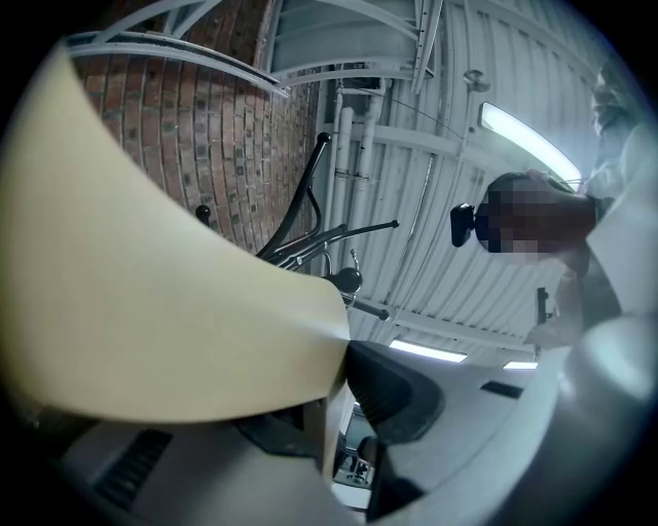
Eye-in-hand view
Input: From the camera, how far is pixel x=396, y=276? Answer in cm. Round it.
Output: about 174 cm
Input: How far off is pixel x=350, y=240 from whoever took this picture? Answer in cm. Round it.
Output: about 136 cm
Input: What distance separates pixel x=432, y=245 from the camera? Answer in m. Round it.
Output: about 1.38 m
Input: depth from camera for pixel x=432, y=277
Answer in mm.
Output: about 1576 mm
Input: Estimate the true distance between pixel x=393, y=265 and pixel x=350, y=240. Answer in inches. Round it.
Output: about 26 in
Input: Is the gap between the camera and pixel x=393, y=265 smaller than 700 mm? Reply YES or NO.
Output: NO
